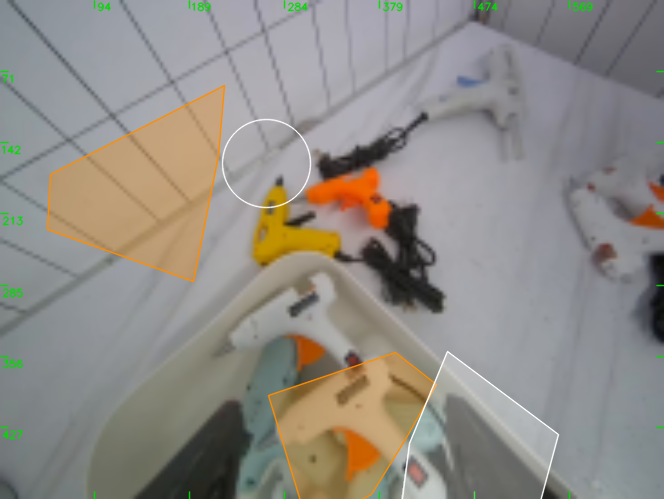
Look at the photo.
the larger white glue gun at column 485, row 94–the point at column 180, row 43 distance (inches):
15.9
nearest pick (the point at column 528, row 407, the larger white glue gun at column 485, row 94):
point at column 528, row 407
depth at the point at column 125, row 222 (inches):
15.3
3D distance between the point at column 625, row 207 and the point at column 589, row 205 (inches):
1.7
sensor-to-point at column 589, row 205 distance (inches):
12.5
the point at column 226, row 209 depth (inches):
15.7
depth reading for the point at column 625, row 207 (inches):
12.6
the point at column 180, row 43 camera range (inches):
12.4
